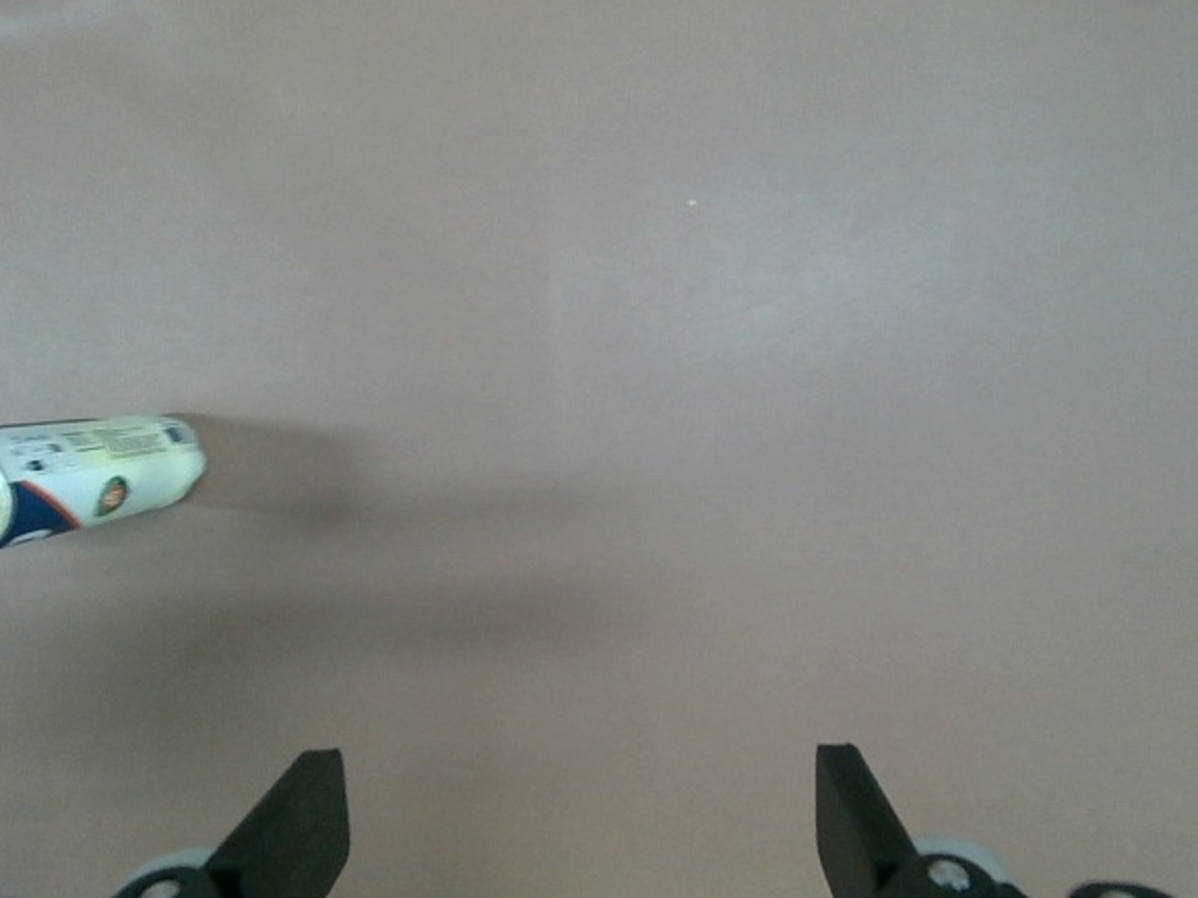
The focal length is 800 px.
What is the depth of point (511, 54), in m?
0.595
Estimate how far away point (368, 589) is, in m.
0.645
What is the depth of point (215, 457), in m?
0.636
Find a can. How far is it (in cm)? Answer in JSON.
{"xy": [44, 477], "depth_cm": 46.1}
